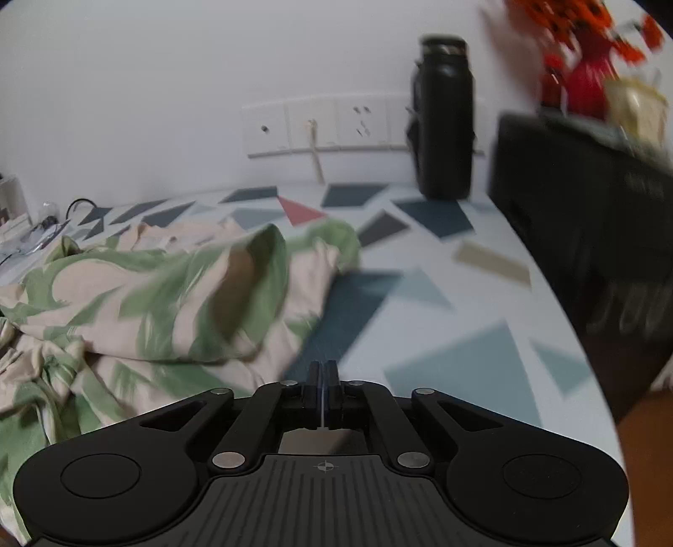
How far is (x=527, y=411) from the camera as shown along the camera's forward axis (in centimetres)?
15.5

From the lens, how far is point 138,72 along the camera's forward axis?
17.87 inches

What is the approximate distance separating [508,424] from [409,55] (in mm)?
538

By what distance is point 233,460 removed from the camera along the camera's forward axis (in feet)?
0.186

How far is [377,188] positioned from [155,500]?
1.681ft

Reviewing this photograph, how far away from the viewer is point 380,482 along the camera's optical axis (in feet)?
0.166

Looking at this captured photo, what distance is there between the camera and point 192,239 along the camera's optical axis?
1.308ft

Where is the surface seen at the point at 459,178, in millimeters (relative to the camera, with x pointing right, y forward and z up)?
(204, 409, 169)

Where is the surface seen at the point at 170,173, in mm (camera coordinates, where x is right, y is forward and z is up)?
(-325, 588, 259)

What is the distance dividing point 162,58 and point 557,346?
75.4 centimetres

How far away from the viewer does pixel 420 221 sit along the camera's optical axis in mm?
379

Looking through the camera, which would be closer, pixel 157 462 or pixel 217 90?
pixel 157 462

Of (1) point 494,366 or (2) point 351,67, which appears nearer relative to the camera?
(1) point 494,366

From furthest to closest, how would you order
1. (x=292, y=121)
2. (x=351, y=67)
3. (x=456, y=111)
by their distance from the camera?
(x=292, y=121), (x=351, y=67), (x=456, y=111)

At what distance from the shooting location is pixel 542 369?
0.178m

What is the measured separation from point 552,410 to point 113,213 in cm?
83.4

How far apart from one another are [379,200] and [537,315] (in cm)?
29.2

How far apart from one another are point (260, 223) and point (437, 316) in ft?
0.913

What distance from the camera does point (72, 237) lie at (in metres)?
0.537

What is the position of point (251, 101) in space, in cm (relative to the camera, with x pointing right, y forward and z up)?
(-12.6, 47.9, 34.5)

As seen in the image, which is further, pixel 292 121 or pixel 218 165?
pixel 218 165

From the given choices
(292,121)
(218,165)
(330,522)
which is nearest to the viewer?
(330,522)

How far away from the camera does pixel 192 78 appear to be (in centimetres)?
46.2
